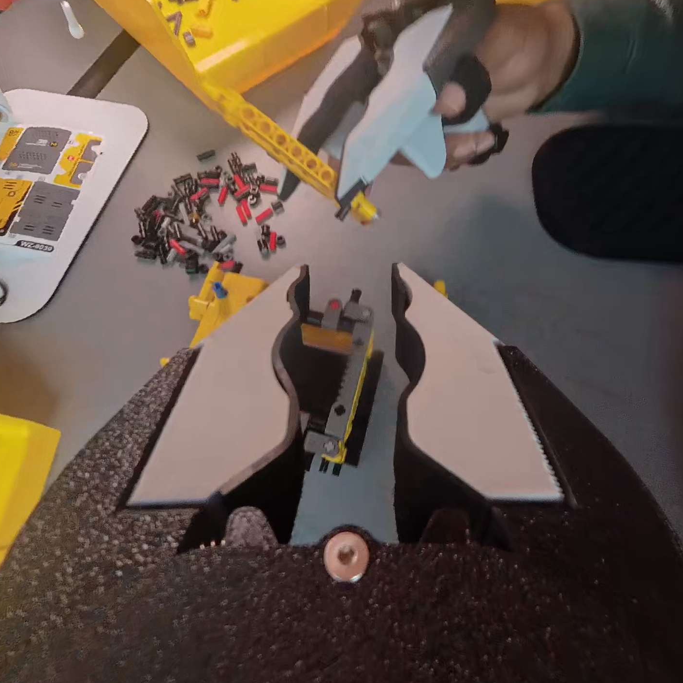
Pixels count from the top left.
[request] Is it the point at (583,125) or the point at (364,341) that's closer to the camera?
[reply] point at (364,341)
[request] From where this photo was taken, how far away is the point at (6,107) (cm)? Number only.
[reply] 34.1
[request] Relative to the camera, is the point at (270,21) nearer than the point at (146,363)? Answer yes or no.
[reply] No.
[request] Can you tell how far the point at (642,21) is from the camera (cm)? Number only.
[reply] 22.9
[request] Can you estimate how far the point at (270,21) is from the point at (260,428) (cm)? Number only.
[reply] 48.5
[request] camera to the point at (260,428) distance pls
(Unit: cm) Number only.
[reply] 7.7
